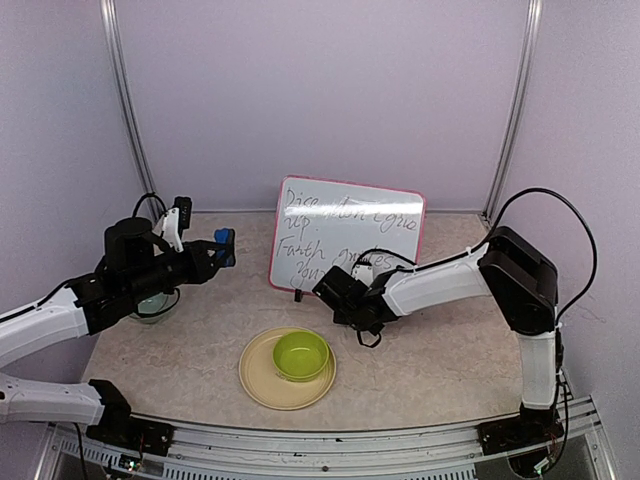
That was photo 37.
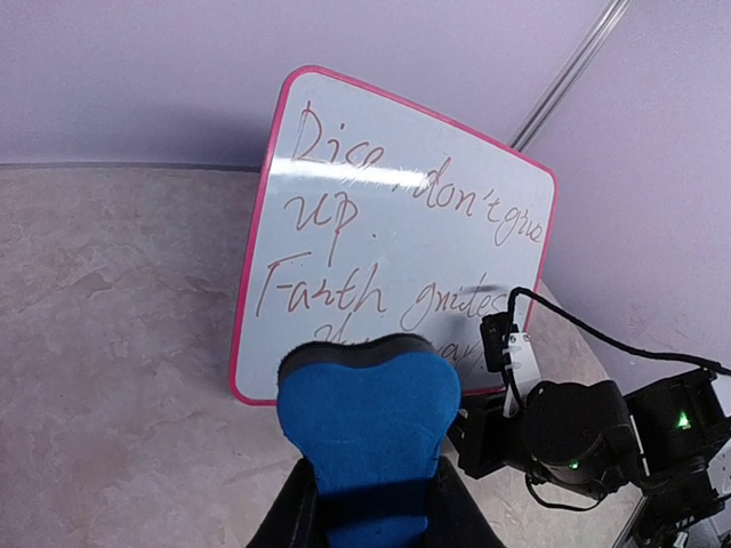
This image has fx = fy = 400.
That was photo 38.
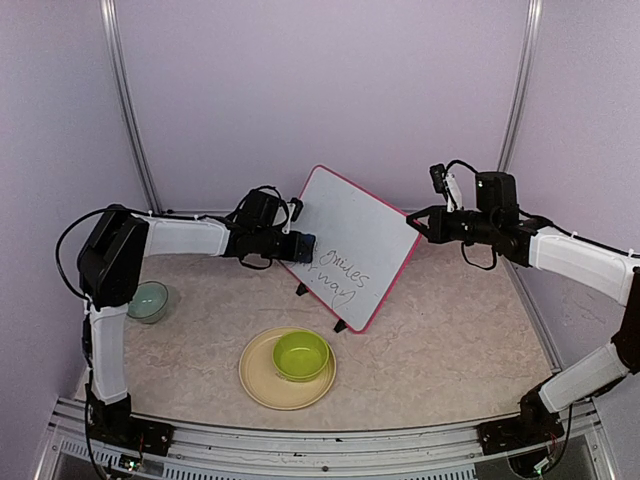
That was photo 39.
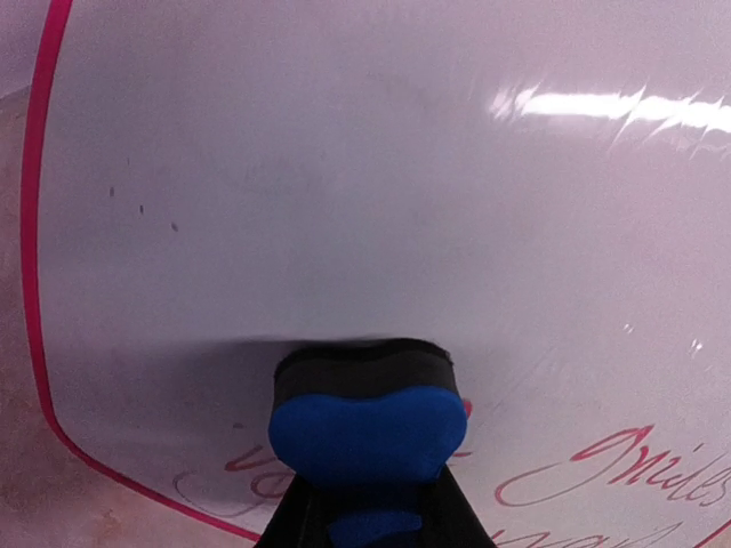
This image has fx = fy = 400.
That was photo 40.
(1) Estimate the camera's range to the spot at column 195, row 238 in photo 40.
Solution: The camera is 7.8 centimetres from the spot at column 195, row 238 in photo 40.
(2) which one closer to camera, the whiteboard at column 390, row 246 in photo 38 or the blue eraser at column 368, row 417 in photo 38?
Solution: The blue eraser is the nearer one.
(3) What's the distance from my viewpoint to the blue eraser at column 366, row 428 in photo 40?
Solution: Approximately 7.2 centimetres.
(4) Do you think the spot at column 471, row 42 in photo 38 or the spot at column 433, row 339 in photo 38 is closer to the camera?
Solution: The spot at column 433, row 339 in photo 38 is nearer.
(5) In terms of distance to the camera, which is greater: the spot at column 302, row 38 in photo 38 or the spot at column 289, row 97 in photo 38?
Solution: The spot at column 302, row 38 in photo 38 is further away.
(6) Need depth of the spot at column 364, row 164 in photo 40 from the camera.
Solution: About 7.1 centimetres.
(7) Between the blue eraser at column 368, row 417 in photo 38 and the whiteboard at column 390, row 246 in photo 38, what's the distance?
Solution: The distance is about 28.7 centimetres.
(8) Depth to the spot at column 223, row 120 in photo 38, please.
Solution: The spot at column 223, row 120 in photo 38 sits about 51.8 centimetres away.
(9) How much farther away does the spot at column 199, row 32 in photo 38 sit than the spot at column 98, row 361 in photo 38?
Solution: Looks like 11.1 centimetres.
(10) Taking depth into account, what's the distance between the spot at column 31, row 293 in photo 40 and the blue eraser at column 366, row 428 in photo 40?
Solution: Somewhere around 10.5 centimetres.
